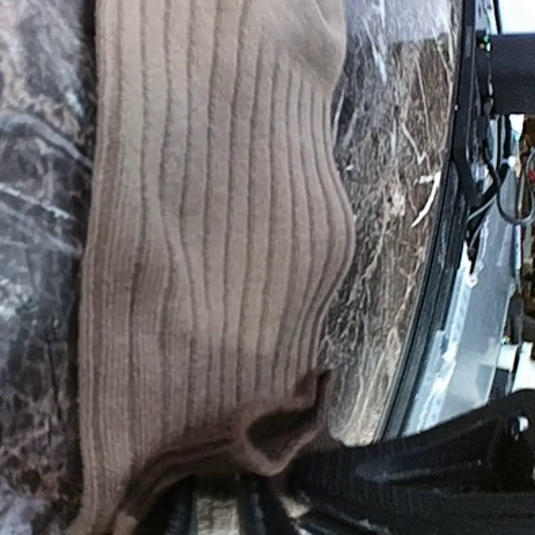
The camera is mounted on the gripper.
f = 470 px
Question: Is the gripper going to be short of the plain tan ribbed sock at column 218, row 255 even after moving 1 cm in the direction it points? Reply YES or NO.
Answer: YES

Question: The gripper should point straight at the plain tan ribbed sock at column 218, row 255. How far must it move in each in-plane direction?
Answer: 0.0 cm to the right and 4.5 cm up

